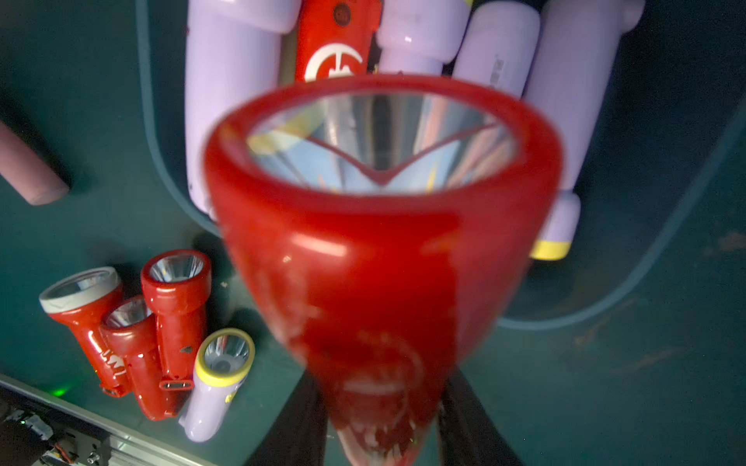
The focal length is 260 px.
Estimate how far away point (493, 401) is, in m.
0.24
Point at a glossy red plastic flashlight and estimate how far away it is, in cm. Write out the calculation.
Pixel: (175, 277)
Endpoints: (175, 250), (175, 389)
Apparent span = 389 - 250 = 139 px
Real span ~ 12.3 cm
Depth = focal length * real span / apparent span = 260 * 12.3 / 139 = 23.0 cm
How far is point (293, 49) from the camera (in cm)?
12.2
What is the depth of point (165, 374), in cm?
23.8
